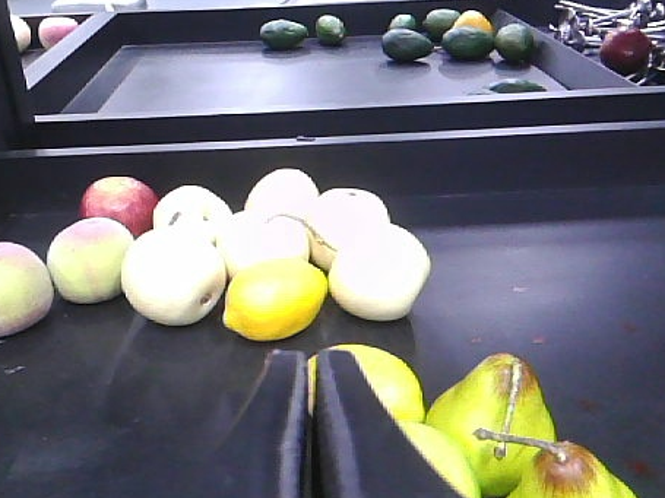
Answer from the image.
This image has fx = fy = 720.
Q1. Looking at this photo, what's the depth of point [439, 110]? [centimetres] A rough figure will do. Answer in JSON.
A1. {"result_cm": 91}

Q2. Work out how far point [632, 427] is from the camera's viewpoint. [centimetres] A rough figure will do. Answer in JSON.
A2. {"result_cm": 50}

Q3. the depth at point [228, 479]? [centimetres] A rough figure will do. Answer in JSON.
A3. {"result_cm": 8}

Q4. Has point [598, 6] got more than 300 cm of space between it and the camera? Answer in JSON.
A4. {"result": false}

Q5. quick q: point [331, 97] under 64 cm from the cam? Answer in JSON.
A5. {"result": false}

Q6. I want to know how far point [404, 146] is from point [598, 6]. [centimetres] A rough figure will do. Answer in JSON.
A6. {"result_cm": 99}

